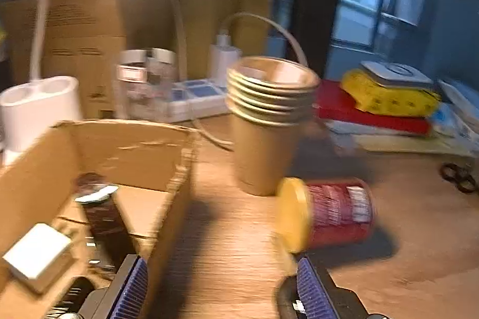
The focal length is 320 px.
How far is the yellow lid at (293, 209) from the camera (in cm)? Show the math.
True span ≈ 5.5 cm
Endpoints: (293, 177), (293, 252)
Span in the image = 252 - 177 = 75 px
Depth = focal length * true span / span in the image = 320 * 5.5 / 75 = 23.5 cm
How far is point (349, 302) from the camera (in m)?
0.083
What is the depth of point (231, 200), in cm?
28.3
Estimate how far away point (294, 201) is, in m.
0.217
